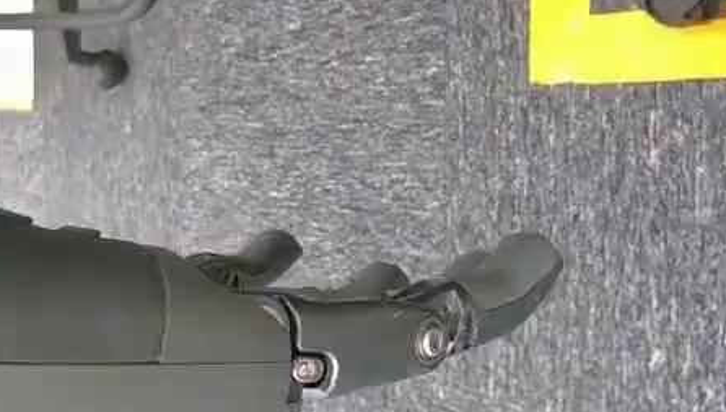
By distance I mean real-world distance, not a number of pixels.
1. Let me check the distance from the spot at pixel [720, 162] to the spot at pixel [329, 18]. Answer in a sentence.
It comes to 470 millimeters.
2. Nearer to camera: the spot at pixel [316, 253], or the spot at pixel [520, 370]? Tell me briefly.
The spot at pixel [520, 370].
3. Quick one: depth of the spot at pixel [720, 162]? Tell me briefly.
Approximately 551 millimeters.
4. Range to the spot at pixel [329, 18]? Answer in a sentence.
That's 837 millimeters.
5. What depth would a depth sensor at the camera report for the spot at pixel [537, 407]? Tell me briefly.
683 millimeters, roughly.
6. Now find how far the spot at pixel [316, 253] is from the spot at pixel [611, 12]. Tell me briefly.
approx 452 millimeters
